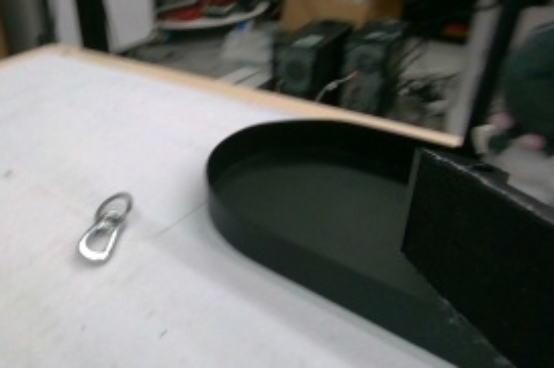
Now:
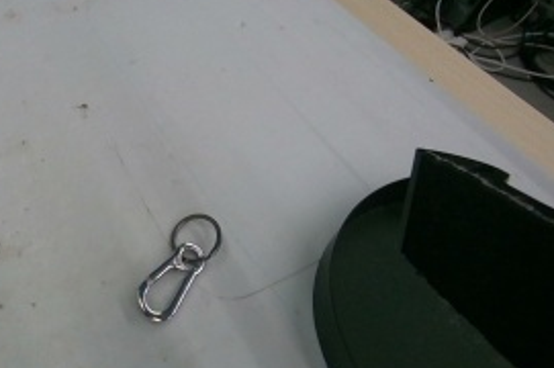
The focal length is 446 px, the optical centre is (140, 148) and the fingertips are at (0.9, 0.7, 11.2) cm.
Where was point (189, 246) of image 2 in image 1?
[111, 212]
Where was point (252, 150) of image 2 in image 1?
[141, 161]
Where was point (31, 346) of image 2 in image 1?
[1, 309]
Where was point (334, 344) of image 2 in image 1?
[239, 231]
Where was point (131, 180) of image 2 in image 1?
[57, 199]
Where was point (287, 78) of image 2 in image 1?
[153, 124]
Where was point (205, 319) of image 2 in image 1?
[136, 252]
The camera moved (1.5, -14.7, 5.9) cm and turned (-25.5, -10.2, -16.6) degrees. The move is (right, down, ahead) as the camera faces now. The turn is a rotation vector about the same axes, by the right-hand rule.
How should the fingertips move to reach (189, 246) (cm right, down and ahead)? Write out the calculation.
Match in image 1: (111, 212)
Lens distortion: small
Corrected for the turn = (111, 212) rotated by (25.5, 10.2, 16.6) degrees = (203, 11)
Disparity in y = 11 - 246 = -235 px
Pixels from centre = 11 - 148 = -137 px
Depth = (focal length × move down - pixels from centre × move ahead) / disparity = (446 × (-14.7) - (-137) × 5.9) / (-235) = (-6556.2 - (-808.3)) / (-235) = -5747.9 / (-235) = 24.5 cm
Right of the camera = (x - centre x) × depth / focal length = (189 - 140) × 24.5 / 446 = 2.7 cm
Down from the camera = (y - centre y) × depth / focal length = (246 - 148) × 24.5 / 446 = 5.4 cm
Offset = (right, down, depth) - fingertips = (2.7, 5.4, 24.5) - (0.9, 0.7, 11.2) = (1.8, 4.7, 13.3) cm
Would the fingertips close on that exact spot? no
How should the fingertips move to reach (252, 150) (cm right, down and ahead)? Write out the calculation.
Match in image 1: (141, 161)
Lens distortion: small
Corrected for the turn = (141, 161) rotated by (25.5, 10.2, 16.6) degrees = (252, -36)
Disparity in y = -36 - 150 = -186 px
Pixels from centre = -36 - 148 = -184 px
Depth = (focal length × move down - pixels from centre × move ahead) / disparity = (446 × (-14.7) - (-184) × 5.9) / (-186) = (-6556.2 - (-1085.6)) / (-186) = -5470.6 / (-186) = 29.4 cm
Right of the camera = (x - centre x) × depth / focal length = (252 - 140) × 29.4 / 446 = 7.4 cm
Down from the camera = (y - centre y) × depth / focal length = (150 - 148) × 29.4 / 446 = 0.1 cm
Offset = (right, down, depth) - fingertips = (7.4, 0.1, 29.4) - (0.9, 0.7, 11.2) = (6.5, -0.6, 18.2) cm
Would the fingertips close on that exact spot? no
